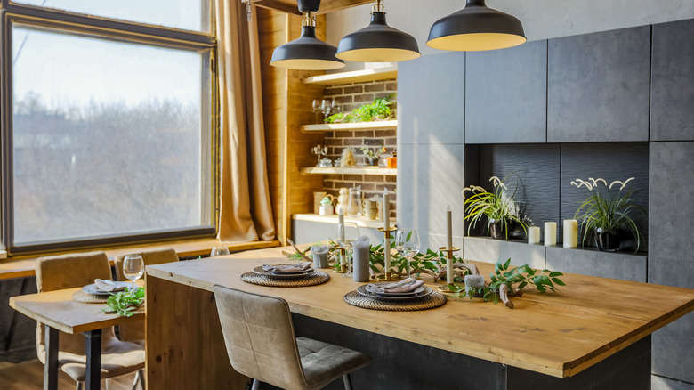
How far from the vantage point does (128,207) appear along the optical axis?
4840 millimetres

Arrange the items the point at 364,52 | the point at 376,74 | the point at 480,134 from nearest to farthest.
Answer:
the point at 364,52
the point at 480,134
the point at 376,74

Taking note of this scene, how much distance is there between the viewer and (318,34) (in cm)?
548

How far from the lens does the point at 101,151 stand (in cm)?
468

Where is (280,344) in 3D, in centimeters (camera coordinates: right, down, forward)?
(-22, 49, 203)

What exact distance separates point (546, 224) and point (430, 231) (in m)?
0.83

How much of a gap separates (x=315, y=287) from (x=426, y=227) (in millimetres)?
2082

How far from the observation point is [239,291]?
6.89 feet

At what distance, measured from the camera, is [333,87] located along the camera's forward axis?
5512mm

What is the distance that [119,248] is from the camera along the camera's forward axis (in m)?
4.71

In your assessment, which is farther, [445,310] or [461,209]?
[461,209]

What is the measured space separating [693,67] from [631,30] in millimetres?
395

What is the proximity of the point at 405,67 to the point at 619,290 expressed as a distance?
8.44 feet

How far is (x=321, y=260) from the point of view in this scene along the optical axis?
109 inches

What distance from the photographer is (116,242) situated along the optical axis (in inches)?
186

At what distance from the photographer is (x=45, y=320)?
2615 mm

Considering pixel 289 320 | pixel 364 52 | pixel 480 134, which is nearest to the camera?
pixel 289 320

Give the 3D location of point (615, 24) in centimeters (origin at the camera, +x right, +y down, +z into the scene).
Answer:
(164, -104, 376)

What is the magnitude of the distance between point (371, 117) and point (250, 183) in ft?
4.15

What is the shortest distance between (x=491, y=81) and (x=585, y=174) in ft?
2.76

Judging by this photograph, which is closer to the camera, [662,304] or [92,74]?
[662,304]

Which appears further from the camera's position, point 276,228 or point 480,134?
point 276,228

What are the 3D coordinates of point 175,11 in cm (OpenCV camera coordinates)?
(-141, -152, 507)
